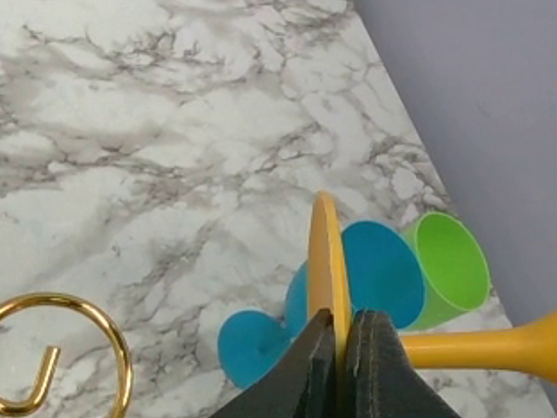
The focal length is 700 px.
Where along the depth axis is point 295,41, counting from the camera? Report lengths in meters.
~0.830 m.
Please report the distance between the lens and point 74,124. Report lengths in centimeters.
~60.0 cm.
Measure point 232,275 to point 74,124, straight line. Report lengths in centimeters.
~17.9 cm.
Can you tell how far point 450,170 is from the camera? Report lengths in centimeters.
~91.0 cm.
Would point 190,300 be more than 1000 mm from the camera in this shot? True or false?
False.
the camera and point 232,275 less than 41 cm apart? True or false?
False.
